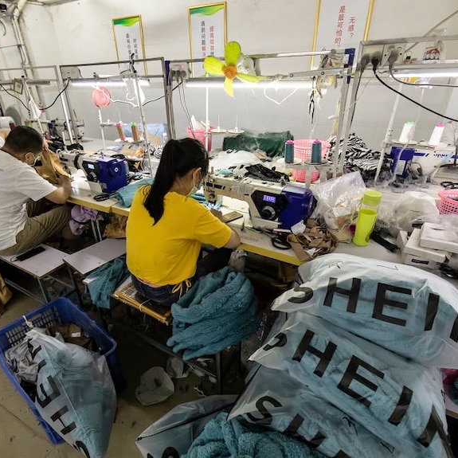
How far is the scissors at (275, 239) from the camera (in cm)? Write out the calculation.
Opposite edges: (252, 229), (289, 234)
Actual size across the view ≈ 21.3 cm
Apparent size = √((289 − 252)² + (234 − 229)²) = 37 px
Focal length ≈ 310 px
Depth = focal length × actual size ÷ apparent size = 310 × 21.3 ÷ 37 = 178.5 cm
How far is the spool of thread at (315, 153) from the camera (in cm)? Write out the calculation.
Opposite edges: (317, 140), (315, 164)
Actual size across the view ≈ 14.6 cm
Apparent size = √((317 − 315)² + (164 − 140)²) = 24 px
Depth = focal length × actual size ÷ apparent size = 310 × 14.6 ÷ 24 = 188.6 cm
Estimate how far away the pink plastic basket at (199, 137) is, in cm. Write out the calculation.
Opposite edges: (186, 128), (211, 146)
Actual size across the view ≈ 30.1 cm
Apparent size = √((211 − 186)² + (146 − 128)²) = 31 px
Depth = focal length × actual size ÷ apparent size = 310 × 30.1 ÷ 31 = 301.0 cm
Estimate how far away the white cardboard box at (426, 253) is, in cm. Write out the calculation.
Opposite edges: (400, 236), (447, 257)
Actual size across the view ≈ 24.1 cm
Apparent size = √((447 − 400)² + (257 − 236)²) = 51 px
Depth = focal length × actual size ÷ apparent size = 310 × 24.1 ÷ 51 = 146.5 cm
